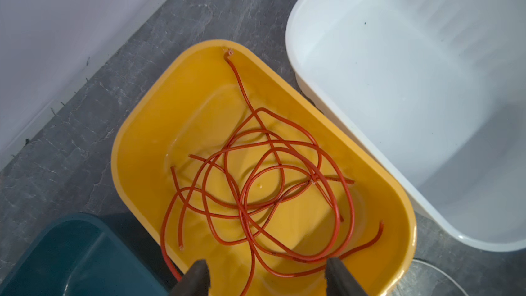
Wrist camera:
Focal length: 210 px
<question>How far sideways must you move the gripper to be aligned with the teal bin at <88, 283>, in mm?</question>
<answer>Left 206 millimeters.</answer>
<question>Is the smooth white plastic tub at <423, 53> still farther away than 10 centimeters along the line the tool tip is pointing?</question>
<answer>Yes.</answer>
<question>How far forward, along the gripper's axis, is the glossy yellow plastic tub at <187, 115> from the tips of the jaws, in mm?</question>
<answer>173 millimeters.</answer>
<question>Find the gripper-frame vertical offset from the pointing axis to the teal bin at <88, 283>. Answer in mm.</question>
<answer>Down 154 millimeters.</answer>
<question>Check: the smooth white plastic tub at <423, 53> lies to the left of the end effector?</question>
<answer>No.</answer>
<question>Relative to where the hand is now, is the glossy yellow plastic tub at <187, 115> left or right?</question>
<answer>Left.</answer>
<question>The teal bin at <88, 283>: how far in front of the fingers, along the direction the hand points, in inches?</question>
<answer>3.9 inches.</answer>
